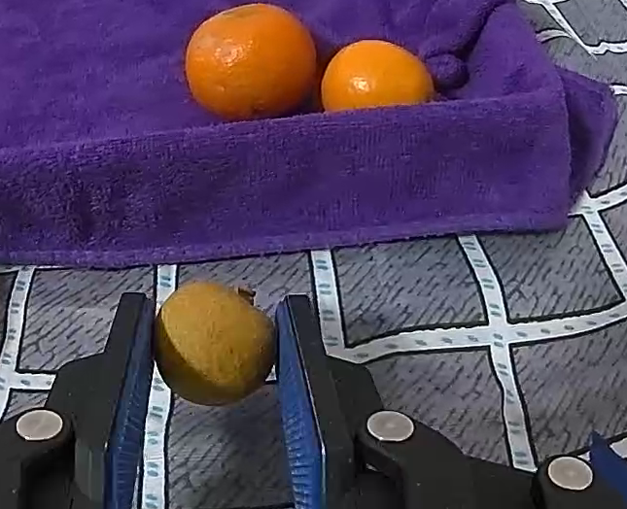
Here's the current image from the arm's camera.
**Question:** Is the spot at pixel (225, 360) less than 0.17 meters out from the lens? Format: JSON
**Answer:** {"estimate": true}

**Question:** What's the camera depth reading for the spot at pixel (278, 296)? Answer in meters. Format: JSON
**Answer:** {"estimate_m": 0.154}

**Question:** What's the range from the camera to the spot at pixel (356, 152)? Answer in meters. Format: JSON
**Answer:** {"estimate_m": 0.146}

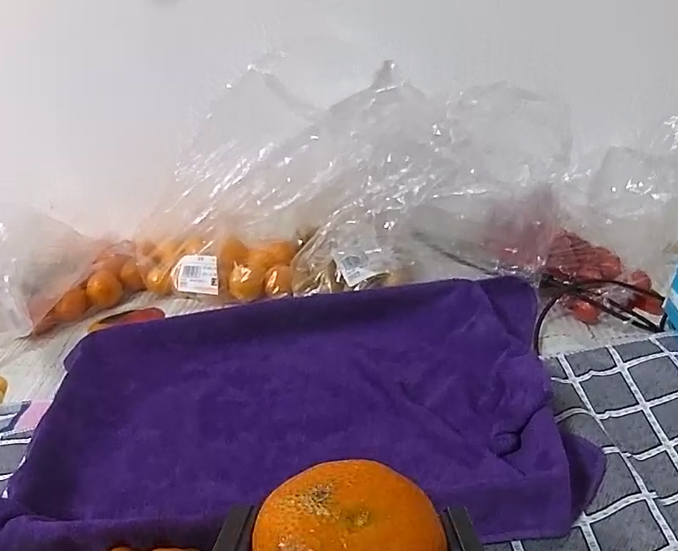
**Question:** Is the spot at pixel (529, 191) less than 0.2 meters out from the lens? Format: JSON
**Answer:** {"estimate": false}

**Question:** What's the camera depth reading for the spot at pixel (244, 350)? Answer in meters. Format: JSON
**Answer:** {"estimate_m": 0.408}

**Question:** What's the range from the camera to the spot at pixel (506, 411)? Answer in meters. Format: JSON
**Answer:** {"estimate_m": 0.299}

